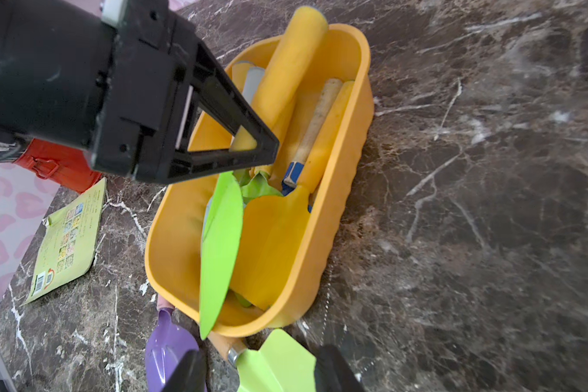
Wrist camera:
The purple shovel appears at a camera distance of 0.267 m.
Aligning the TCP with the purple shovel requires a shift to the left.
